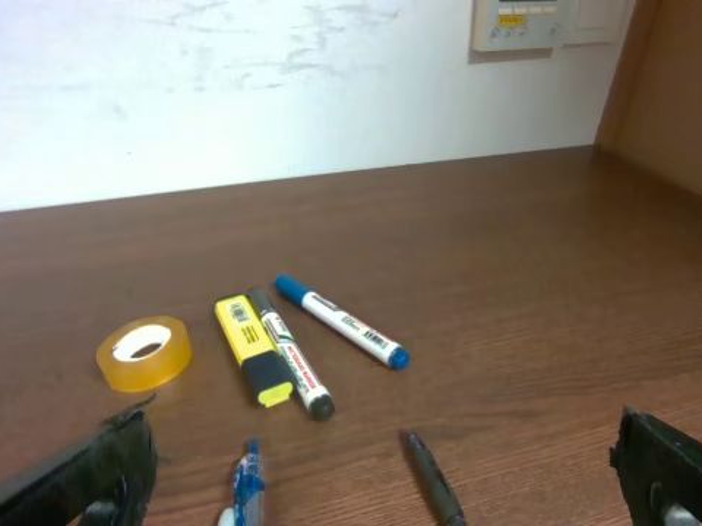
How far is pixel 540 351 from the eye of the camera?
33.4 centimetres

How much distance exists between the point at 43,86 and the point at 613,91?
2.361 feet

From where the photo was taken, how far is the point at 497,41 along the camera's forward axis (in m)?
0.583

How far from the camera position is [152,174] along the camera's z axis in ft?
1.886

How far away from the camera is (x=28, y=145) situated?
52.8cm

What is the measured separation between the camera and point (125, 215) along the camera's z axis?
21.30 inches

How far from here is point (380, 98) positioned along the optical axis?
59.2 centimetres

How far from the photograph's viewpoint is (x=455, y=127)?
25.15 inches

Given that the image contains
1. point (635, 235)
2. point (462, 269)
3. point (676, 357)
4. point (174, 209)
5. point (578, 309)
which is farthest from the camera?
point (174, 209)

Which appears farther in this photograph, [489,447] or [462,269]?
[462,269]

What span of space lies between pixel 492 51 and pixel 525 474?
1.718 ft

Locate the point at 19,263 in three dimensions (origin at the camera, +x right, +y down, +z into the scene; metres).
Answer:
(-0.305, 0.001, 0.461)

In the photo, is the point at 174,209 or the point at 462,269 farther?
the point at 174,209

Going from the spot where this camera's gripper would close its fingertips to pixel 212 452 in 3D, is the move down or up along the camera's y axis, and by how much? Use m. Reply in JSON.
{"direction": "down", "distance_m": 0.074}

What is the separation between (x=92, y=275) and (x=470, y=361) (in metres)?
0.337

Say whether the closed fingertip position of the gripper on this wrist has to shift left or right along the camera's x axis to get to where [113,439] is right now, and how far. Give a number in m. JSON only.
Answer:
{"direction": "left", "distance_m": 0.048}

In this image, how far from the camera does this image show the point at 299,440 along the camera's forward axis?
0.926 ft

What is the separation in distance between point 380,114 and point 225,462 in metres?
0.460

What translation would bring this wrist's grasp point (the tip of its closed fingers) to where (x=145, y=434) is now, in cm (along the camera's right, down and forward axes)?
(-4.7, -0.1, 0.0)

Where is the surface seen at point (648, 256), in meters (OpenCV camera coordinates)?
(0.289, -0.006, 0.436)

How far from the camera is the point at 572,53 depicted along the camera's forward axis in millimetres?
622

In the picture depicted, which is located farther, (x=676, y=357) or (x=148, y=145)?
(x=148, y=145)

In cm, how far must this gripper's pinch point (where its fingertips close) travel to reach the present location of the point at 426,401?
21.8

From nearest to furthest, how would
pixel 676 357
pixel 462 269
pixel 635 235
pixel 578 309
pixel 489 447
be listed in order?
pixel 489 447
pixel 676 357
pixel 578 309
pixel 462 269
pixel 635 235

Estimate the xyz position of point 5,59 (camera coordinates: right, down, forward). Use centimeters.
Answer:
(-33.3, -19.7, 48.2)

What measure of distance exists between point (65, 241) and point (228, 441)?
1.064ft

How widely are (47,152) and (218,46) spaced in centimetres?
21.8
